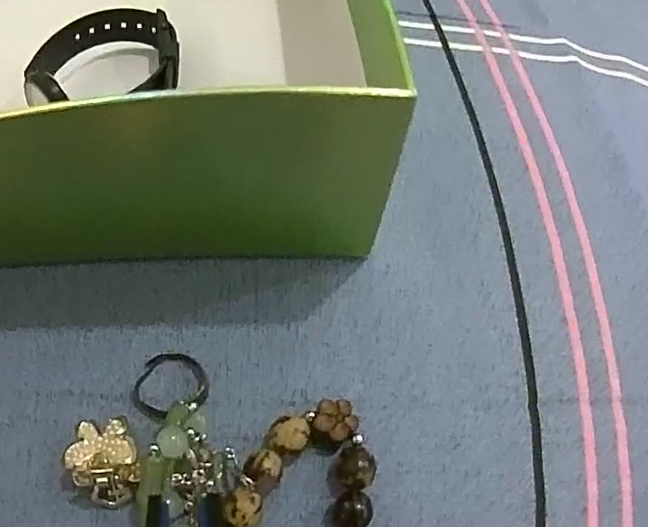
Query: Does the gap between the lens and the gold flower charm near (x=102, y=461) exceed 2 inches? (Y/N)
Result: Y
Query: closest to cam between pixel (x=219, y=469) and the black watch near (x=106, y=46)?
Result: pixel (x=219, y=469)
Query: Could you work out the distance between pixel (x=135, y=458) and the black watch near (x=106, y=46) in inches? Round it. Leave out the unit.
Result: 7
